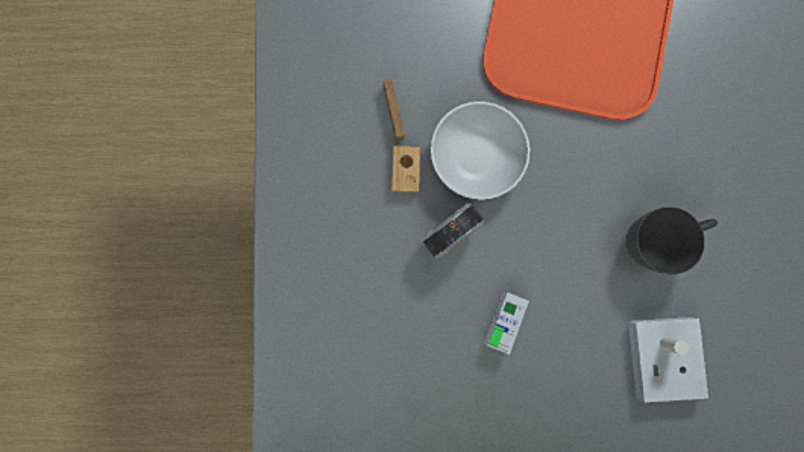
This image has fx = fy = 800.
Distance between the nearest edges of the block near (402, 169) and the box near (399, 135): 1 cm
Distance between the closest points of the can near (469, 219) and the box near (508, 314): 9 cm
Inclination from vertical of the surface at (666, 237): 89°
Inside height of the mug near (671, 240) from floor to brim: 7 cm
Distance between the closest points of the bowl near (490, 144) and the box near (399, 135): 4 cm
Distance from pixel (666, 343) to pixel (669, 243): 15 cm
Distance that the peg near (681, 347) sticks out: 5 cm
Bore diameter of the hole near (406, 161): 2 cm
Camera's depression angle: 86°
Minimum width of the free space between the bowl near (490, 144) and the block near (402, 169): 2 cm
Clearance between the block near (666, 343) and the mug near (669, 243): 6 cm
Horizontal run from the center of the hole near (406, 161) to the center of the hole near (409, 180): 3 cm
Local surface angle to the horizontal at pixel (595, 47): 0°
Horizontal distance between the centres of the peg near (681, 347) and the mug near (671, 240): 14 cm
